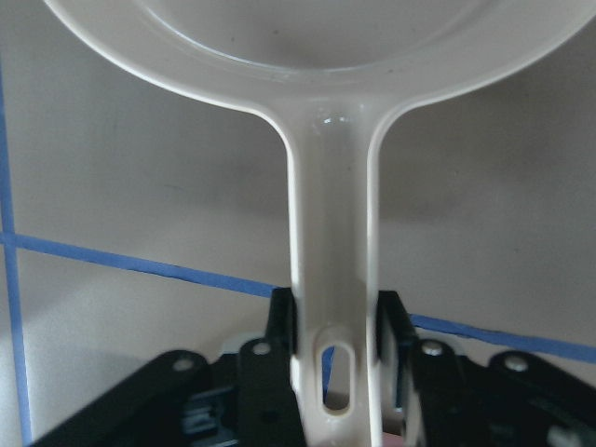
What depth does the camera see the point at (494, 272) at? Tell me briefly. Depth: 9.7 in.
How far apart are the point at (203, 413) and the point at (316, 196) in real space, point to point? Tell me briefly. Around 3.0 in, point to point.
how far away is the point at (494, 272) from the point at (63, 380)
Tell me briefly. Approximately 11.9 in.
camera to the point at (317, 396) distance pls
Tell me briefly. Roughly 6.1 in from the viewpoint.
Range to the point at (136, 321)? Answer in a sentence. I'd estimate 11.5 in.
